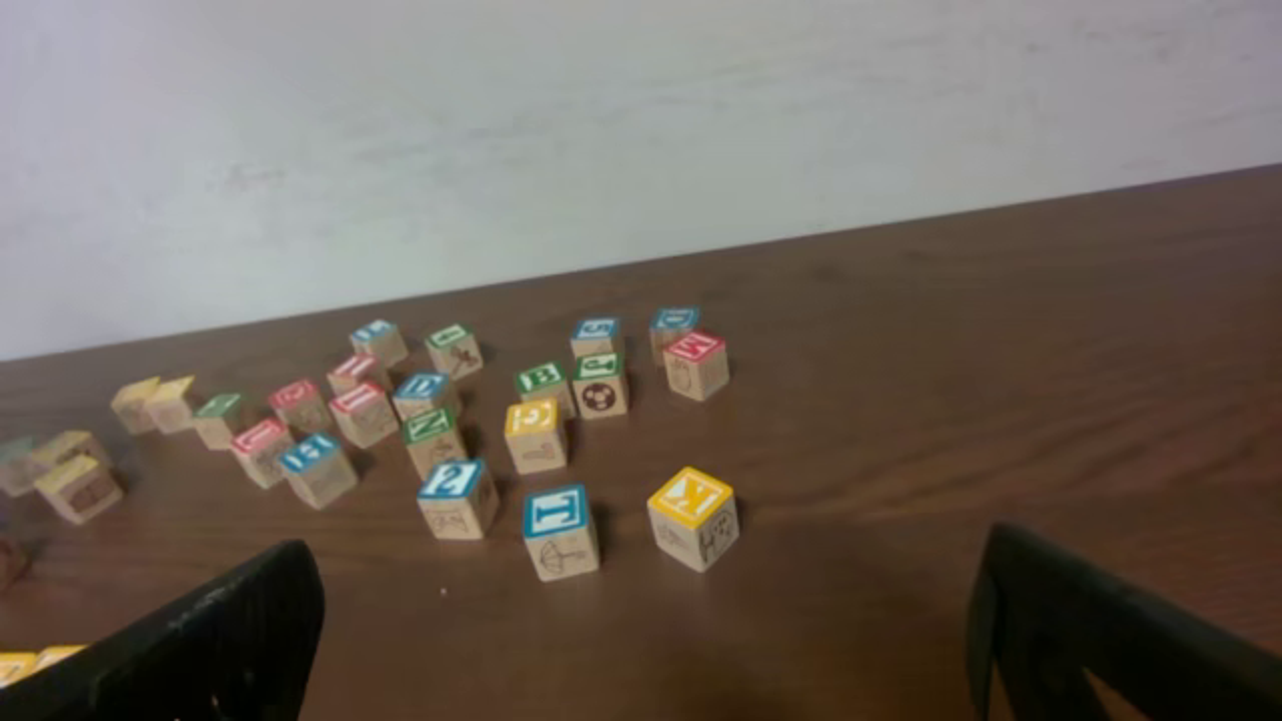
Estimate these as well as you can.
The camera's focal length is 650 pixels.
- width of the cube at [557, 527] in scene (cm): 3.2
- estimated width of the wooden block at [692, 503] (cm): 4.4
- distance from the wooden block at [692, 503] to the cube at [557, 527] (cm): 6.2
